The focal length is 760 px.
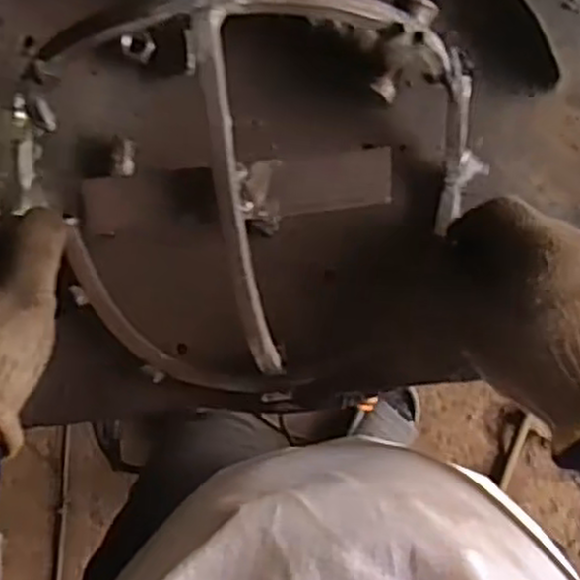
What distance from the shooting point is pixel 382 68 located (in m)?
0.441

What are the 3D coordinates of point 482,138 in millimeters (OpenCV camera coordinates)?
(115, -89, 451)

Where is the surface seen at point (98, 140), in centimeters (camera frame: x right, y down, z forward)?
(-11.1, -8.7, 46.8)

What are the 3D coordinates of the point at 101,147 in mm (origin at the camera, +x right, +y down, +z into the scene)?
(-109, -83, 467)

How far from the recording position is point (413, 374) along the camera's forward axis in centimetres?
44.4

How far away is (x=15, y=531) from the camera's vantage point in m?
1.246

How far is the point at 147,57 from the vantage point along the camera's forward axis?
46.9cm

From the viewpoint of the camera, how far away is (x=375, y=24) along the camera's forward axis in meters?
0.380

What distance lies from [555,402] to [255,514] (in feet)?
0.508

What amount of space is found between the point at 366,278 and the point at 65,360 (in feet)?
0.599

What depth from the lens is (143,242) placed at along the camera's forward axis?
0.464 metres

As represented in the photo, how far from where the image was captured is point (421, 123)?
459 millimetres

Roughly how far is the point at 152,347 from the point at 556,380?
0.751ft

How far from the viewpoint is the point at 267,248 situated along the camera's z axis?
0.460 m

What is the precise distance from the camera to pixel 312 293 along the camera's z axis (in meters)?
0.462

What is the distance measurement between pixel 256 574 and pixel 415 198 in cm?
24.8

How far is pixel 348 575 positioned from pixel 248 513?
55 millimetres
